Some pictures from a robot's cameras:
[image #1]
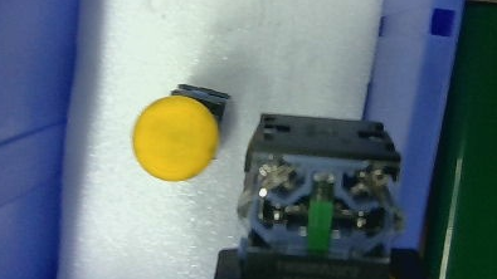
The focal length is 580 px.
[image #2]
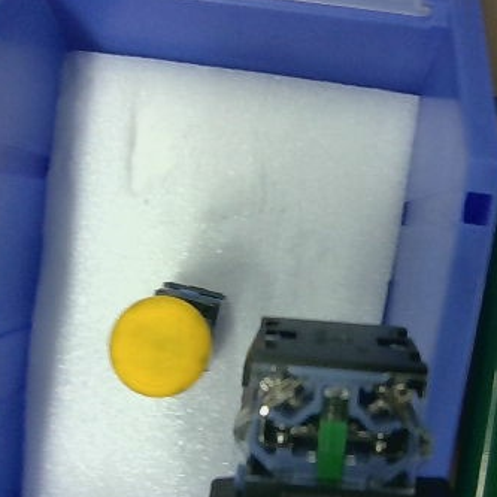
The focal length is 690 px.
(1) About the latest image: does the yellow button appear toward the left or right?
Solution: Left
